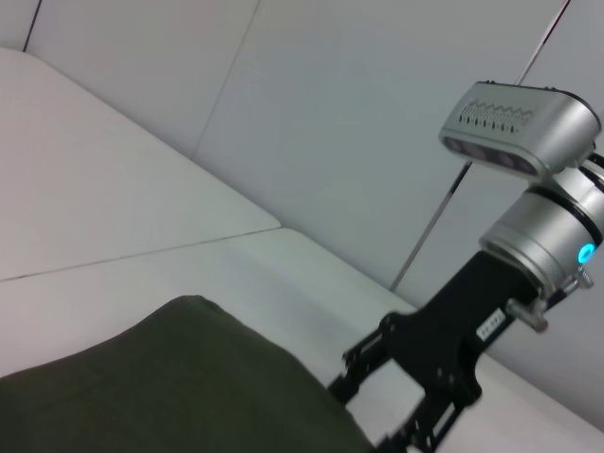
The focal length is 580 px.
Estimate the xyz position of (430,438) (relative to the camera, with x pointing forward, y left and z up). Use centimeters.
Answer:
(34.4, -7.5, -12.5)

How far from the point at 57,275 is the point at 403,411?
313mm

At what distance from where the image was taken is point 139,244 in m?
0.562

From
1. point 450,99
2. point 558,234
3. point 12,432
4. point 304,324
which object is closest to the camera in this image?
point 12,432

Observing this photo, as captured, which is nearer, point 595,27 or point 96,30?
point 595,27

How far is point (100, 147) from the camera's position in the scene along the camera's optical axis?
751 millimetres

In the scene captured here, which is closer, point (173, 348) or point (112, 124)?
point (173, 348)

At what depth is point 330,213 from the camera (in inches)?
32.82

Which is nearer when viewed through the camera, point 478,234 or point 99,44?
point 478,234

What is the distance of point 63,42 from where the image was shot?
968mm

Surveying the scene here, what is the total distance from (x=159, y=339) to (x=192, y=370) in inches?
1.30

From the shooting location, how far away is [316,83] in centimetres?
82.7

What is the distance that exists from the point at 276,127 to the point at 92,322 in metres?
0.501

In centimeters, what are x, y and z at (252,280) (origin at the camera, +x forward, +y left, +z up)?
(61.3, 5.2, -5.7)

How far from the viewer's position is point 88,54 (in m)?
0.956

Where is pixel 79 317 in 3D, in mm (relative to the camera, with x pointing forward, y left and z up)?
(414, 159, -66)

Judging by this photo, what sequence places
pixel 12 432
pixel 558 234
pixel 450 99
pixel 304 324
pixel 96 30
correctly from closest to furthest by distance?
pixel 12 432 < pixel 558 234 < pixel 304 324 < pixel 450 99 < pixel 96 30

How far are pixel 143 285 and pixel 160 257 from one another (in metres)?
0.066

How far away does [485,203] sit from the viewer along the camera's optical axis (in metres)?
0.757

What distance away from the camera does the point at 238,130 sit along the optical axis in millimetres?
878

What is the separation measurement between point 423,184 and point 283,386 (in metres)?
0.440

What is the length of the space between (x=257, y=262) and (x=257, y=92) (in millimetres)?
314

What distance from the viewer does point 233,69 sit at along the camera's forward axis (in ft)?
2.860
